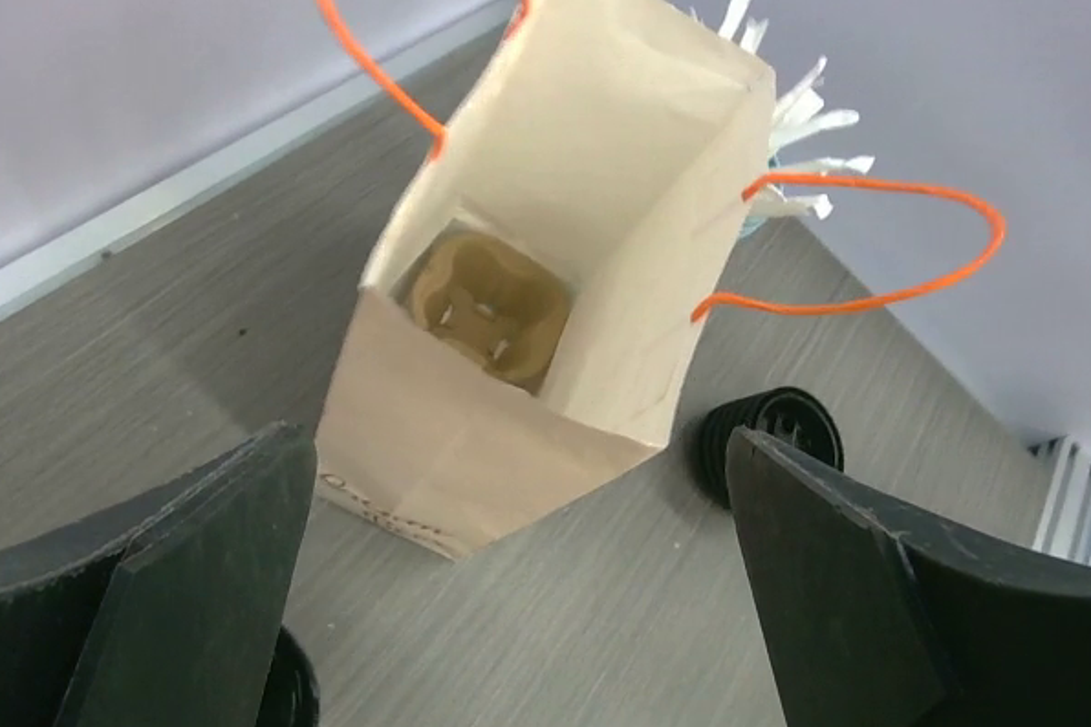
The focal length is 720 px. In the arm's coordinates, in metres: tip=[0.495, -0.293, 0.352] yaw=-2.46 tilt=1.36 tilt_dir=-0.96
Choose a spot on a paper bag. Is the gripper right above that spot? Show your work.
Paper bag: pixel (608, 141)
Spot straight below the gripper: (331, 619)
Gap right in the image ≈ 0.103 m
Gap up in the image ≈ 0.240 m
Image right, in the arm's axes = (cos(yaw), sin(yaw)) = (cos(-2.46), sin(-2.46)) = (-0.777, -0.630)
Image up, in the arm's axes = (-sin(yaw), cos(yaw)) = (0.630, -0.777)
Move = gap right × image right + gap up × image up = 0.103 × (-0.777, -0.630) + 0.240 × (0.630, -0.777) = (0.071, -0.251) m
Target = tip + move = (0.495, -0.293) + (0.071, -0.251) = (0.566, -0.544) m
Distance to move = √(0.071² + (-0.251)²) = 0.261 m
Lined up (within 0.02 m)? 0.261 ≥ 0.02, so no
